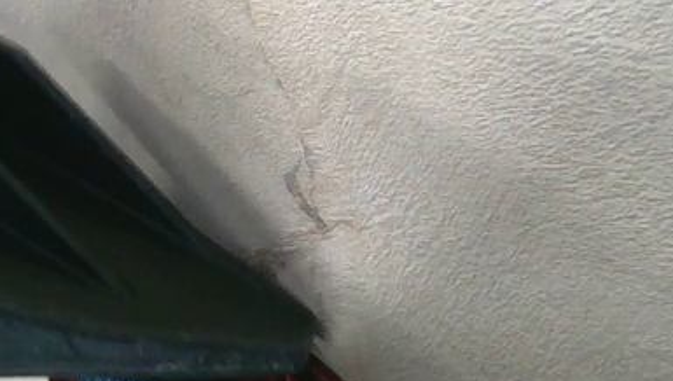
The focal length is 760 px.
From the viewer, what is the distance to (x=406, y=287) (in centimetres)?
12.2

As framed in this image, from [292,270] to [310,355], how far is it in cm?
1.9

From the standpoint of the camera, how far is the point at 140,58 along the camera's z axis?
14.2 cm

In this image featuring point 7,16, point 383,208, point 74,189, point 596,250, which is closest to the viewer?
point 596,250

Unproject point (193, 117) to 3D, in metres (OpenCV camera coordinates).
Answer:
(-0.026, -0.013, 0.139)

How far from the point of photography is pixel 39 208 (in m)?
0.125

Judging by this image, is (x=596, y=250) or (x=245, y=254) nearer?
(x=596, y=250)

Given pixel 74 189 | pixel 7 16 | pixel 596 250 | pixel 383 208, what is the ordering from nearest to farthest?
pixel 596 250 → pixel 383 208 → pixel 74 189 → pixel 7 16

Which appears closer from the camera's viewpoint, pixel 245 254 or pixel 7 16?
pixel 245 254

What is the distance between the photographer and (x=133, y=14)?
0.138 m

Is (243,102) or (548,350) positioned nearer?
(548,350)

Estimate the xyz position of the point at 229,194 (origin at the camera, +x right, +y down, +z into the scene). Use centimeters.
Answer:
(-2.0, 0.1, 14.2)

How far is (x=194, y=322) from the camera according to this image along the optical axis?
12.7cm

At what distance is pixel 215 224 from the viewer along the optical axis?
0.490ft

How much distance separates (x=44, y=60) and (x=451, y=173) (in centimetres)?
10.2

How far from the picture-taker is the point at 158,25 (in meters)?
0.135

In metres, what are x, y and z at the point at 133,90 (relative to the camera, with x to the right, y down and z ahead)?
(-0.040, -0.019, 0.148)

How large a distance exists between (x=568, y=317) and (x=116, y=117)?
0.324 ft

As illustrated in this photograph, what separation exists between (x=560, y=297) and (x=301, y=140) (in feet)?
0.155

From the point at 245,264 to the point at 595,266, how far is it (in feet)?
0.228

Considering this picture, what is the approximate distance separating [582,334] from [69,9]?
0.113 metres

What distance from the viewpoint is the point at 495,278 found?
11.0 centimetres

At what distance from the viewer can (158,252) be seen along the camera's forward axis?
0.452ft
